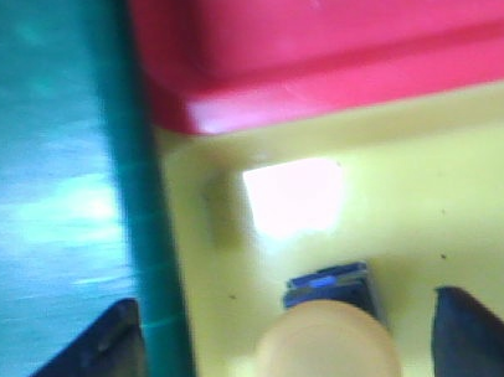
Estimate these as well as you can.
The yellow button stays put; if you carried the red tray @ <243, 51> there, would you move it right or left across the image?
Answer: right
The yellow button doesn't move, so does the red tray @ <243, 51> have to travel farther from the camera or closer to the camera to get to it?
Answer: closer
In image coordinates, must the yellow button move up or down to reach the red tray @ <243, 51>?
Answer: up
